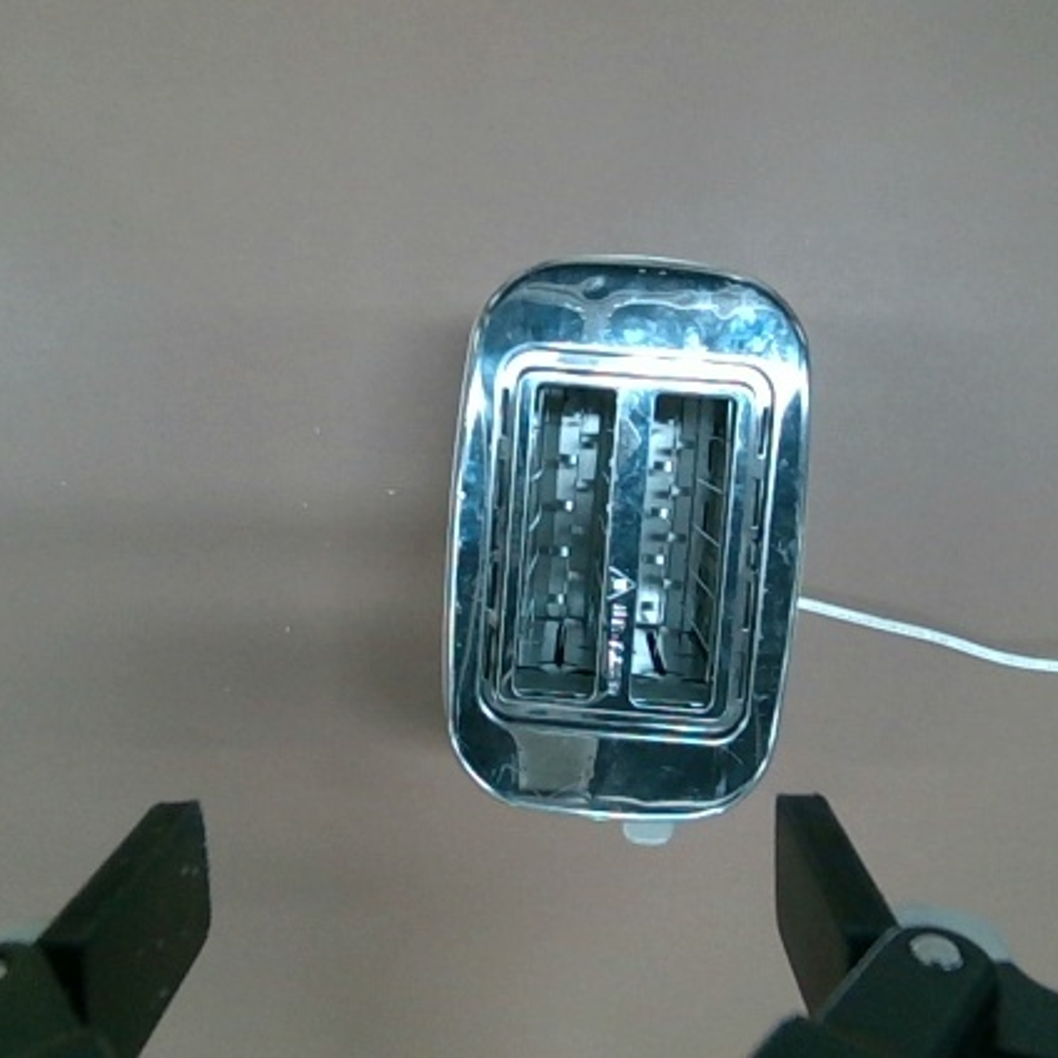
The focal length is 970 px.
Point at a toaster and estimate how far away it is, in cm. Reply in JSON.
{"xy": [630, 535], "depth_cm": 42.3}
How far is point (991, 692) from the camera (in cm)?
60.0
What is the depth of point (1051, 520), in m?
0.593
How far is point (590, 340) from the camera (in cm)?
41.4
